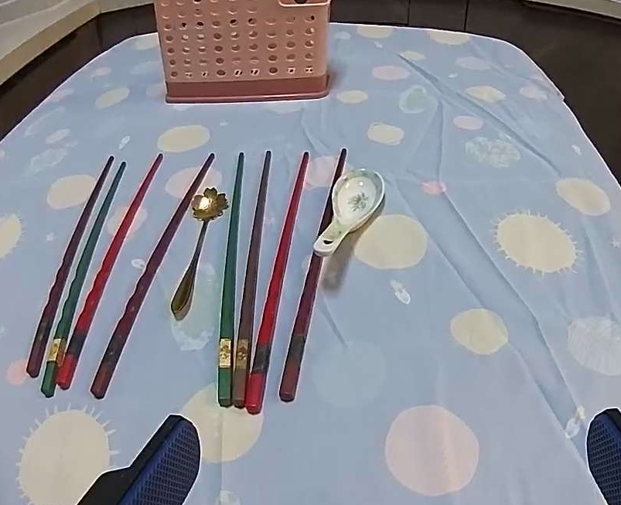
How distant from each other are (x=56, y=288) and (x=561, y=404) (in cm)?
33.4

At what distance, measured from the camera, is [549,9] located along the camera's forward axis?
82.9cm

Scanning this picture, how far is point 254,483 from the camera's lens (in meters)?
0.207

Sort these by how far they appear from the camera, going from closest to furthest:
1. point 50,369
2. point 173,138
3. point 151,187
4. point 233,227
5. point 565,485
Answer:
point 565,485
point 50,369
point 233,227
point 151,187
point 173,138

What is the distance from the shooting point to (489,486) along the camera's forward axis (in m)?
0.195

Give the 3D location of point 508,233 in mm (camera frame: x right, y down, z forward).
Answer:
(142, -15, 325)

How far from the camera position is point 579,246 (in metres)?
0.313

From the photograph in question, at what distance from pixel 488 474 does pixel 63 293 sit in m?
0.292

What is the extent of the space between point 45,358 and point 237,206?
178 mm

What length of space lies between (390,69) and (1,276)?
473mm

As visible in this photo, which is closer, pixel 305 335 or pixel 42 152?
pixel 305 335

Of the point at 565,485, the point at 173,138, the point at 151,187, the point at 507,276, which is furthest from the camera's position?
the point at 173,138

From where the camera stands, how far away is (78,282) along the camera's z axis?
312 millimetres

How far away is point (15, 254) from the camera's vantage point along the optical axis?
1.123ft

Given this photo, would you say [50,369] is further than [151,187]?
No

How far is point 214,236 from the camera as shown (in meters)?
0.339

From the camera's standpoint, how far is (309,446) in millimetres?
219

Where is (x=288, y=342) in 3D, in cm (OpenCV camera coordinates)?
(-1.3, 5.0, 26.6)

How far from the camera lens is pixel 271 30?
45.1 cm

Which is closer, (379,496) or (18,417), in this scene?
(379,496)

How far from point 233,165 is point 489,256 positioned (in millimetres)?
224

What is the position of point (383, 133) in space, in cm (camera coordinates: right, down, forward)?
(6.5, -11.1, 43.2)

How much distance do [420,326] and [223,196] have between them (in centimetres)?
18.0
